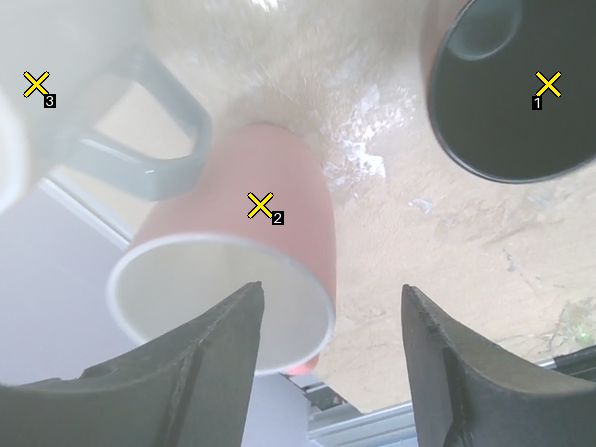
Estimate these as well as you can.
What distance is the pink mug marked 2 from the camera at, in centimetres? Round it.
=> 14 centimetres.
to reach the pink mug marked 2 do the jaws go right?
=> No.
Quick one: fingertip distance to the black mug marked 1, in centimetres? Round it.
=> 11 centimetres.
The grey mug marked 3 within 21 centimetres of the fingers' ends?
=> Yes.
